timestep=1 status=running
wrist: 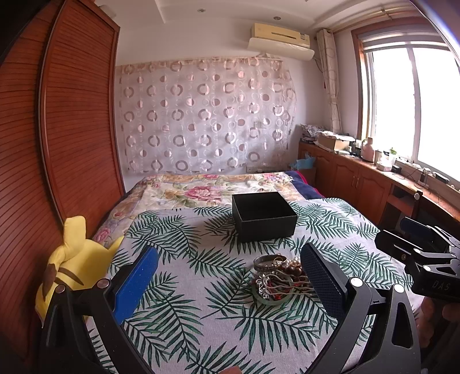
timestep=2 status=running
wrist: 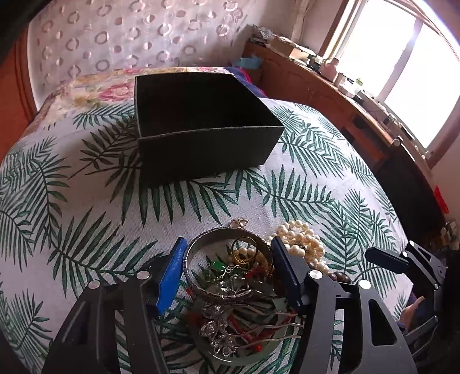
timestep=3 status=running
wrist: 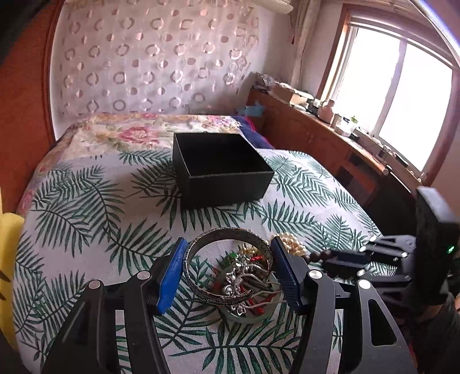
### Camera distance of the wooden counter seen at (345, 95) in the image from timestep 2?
about 0.97 meters

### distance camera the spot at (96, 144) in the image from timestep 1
about 0.85 meters

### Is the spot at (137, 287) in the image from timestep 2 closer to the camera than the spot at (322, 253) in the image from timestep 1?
yep

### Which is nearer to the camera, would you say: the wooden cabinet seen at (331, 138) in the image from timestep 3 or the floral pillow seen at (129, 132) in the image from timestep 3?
the floral pillow

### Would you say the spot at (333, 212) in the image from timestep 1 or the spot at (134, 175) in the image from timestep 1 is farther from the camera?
the spot at (134, 175) in the image from timestep 1

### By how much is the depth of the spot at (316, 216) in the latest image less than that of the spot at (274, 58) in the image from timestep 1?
1.43 meters

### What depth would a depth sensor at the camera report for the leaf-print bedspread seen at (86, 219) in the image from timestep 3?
about 0.18 meters

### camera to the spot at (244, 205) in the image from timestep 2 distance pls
about 0.16 meters

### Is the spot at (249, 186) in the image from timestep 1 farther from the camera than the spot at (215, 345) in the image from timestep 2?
yep

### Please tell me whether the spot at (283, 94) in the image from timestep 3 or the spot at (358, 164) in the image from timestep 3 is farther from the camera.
the spot at (283, 94) in the image from timestep 3

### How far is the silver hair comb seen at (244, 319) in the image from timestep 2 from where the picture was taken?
about 0.11 meters

